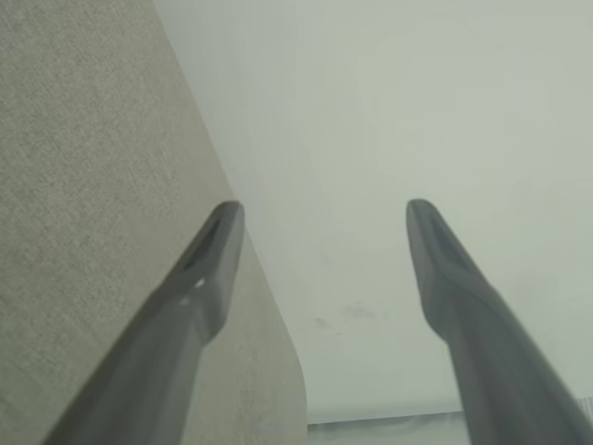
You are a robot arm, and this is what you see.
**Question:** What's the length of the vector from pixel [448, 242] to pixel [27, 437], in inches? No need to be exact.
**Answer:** ~8in

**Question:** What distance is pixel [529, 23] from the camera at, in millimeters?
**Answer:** ~511mm

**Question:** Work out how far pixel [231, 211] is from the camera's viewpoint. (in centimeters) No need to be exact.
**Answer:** ~10cm

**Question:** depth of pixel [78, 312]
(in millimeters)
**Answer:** ~224mm

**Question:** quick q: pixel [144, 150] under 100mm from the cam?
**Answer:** No

